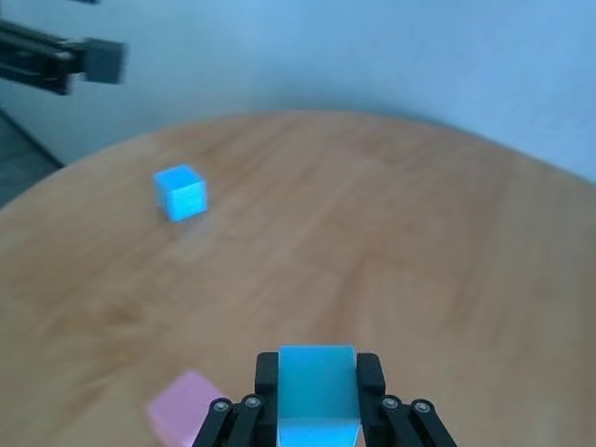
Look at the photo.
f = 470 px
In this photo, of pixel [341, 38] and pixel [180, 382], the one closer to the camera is pixel [180, 382].
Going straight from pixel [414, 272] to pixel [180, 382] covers 19.4 centimeters.
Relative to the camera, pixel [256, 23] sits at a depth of 70.9 centimeters.
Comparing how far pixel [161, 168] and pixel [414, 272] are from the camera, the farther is pixel [161, 168].
